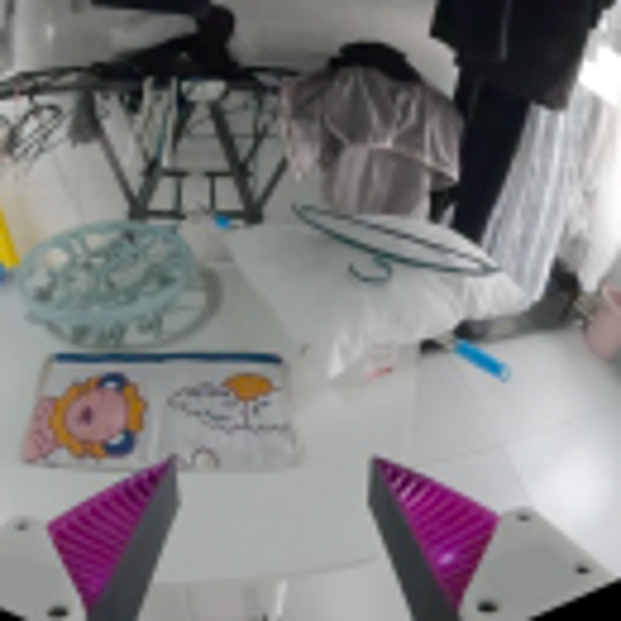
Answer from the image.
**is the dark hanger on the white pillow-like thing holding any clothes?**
No, it's lying there empty.

**What's the straight distance from the point at pixel 150,403 over to pixel 7,489?**
0.224 m

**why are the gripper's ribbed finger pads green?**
They're magenta, not green.

**Quick one: pixel 7,489 nearer the lens than the white table at pixel 317,446? Write 1 for yes and 0 for no.**
1

**how far away is the white table at pixel 317,446 from the point at pixel 183,121**
0.993 m

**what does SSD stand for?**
solid-state drive

**The point at pixel 183,121 is how far from the camera?**
1.085 m

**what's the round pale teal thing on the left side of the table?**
a round drying hanger with clips

